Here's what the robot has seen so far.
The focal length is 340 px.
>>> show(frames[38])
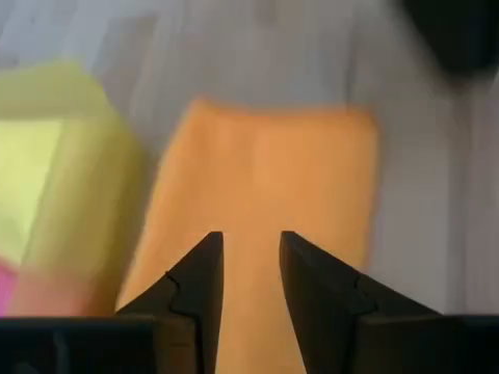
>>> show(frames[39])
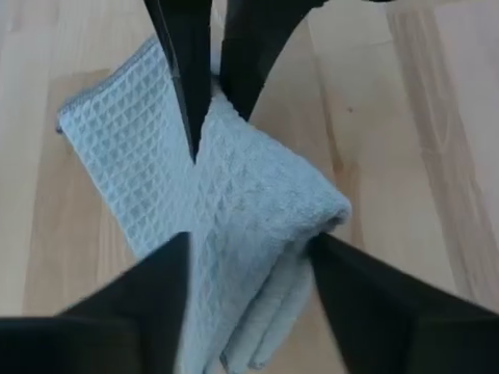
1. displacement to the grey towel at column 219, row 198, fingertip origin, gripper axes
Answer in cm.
1.1 centimetres to the left, then 1.2 centimetres up, then 1.4 centimetres forward.
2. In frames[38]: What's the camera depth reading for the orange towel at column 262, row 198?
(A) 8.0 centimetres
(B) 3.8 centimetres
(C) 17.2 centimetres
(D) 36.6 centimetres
C
